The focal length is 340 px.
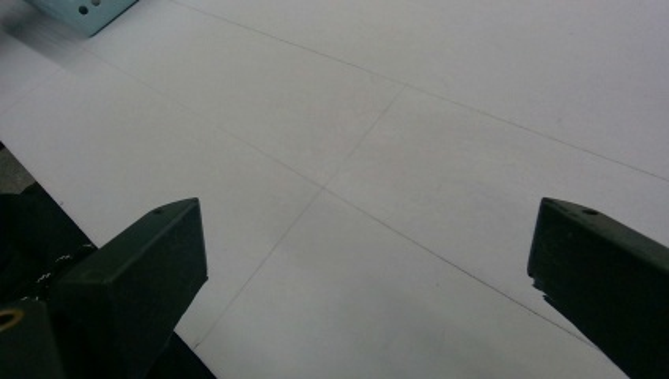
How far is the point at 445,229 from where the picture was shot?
0.578 feet

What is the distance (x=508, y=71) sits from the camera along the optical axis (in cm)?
21.9

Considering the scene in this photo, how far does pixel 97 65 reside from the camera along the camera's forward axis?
0.316 metres

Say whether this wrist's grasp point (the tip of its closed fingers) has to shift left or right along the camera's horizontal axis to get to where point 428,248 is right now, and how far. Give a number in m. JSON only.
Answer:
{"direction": "right", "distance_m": 0.039}

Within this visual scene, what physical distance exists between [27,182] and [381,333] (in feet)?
0.976

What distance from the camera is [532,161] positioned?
0.607ft

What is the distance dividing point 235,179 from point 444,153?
129 mm

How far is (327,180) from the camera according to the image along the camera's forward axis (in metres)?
0.205

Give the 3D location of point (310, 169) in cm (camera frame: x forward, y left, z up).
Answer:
(21.2, 1.5, 1.2)

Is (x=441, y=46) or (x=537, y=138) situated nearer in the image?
(x=537, y=138)

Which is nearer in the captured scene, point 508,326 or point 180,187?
point 508,326

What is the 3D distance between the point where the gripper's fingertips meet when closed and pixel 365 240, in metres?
0.073

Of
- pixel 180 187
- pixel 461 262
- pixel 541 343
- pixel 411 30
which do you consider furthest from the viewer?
pixel 411 30

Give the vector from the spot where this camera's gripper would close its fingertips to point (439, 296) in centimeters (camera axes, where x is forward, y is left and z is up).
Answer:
(4.8, -4.1, -4.4)

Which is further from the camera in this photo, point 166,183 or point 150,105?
point 150,105

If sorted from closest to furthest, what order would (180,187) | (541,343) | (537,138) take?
(541,343)
(537,138)
(180,187)

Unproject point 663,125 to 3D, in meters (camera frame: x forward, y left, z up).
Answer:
(0.181, -0.174, 0.034)

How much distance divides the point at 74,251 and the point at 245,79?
166 millimetres

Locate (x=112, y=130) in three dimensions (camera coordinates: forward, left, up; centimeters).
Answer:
(26.8, 17.4, 4.6)

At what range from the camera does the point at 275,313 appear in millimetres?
173

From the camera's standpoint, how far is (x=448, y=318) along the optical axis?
155 mm

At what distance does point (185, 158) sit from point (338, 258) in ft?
0.436

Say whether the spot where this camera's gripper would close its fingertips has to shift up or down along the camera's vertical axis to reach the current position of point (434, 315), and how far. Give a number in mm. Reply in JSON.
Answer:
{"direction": "down", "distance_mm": 51}

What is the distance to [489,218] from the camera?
6.86 inches

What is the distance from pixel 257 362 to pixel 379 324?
0.061 meters

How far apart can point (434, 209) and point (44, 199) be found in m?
0.276

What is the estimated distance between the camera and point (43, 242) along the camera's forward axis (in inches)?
9.14
